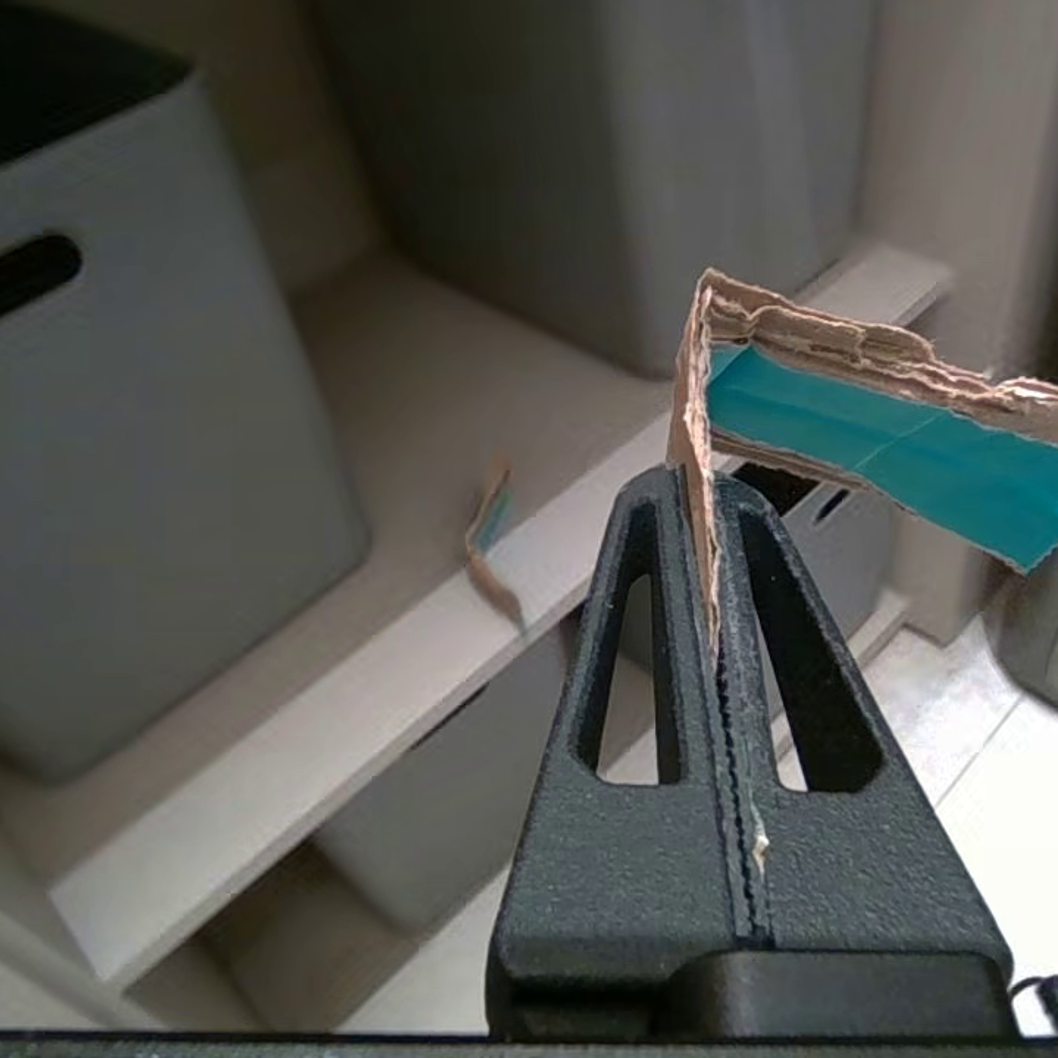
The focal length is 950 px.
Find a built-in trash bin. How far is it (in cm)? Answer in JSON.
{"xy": [610, 141], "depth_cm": 54.9}
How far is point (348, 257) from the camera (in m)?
0.866
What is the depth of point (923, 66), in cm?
65.4
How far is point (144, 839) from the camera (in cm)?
49.4
